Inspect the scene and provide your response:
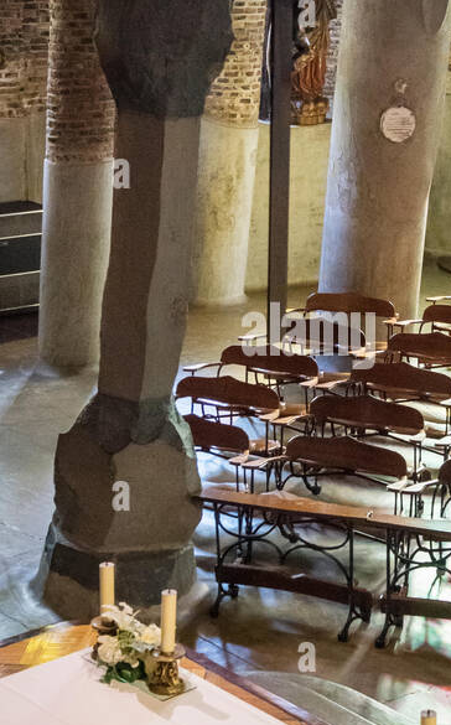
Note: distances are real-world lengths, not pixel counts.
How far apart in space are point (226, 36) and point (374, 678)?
12.9ft

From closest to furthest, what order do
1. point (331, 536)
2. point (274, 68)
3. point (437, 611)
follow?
point (274, 68) → point (437, 611) → point (331, 536)

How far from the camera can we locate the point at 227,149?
1816 cm

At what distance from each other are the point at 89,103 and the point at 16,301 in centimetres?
348

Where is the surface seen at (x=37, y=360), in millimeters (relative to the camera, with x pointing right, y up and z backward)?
(-1879, 23, -15860)

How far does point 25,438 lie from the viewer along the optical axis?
13.4 metres

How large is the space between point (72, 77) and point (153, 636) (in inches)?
366

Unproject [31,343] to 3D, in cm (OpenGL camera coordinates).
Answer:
(-203, 19, -1658)

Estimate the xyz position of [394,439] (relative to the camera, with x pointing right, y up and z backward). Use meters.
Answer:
(1.28, -0.58, -11.80)

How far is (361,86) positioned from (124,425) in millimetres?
5299

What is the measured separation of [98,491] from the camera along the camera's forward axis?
9838 mm

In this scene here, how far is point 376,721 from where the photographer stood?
322 inches

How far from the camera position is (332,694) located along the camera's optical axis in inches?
336

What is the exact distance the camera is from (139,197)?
31.5 feet

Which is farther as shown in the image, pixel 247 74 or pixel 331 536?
pixel 247 74

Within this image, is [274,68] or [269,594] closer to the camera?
[274,68]

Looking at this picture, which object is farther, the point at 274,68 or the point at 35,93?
the point at 35,93

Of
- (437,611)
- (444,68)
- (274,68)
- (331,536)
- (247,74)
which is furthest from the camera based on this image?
(247,74)

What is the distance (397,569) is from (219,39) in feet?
12.1

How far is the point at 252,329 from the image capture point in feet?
56.1

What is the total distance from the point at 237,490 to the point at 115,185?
2.46 metres

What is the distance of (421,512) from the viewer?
1123 cm

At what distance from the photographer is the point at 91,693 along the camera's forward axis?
6172 mm
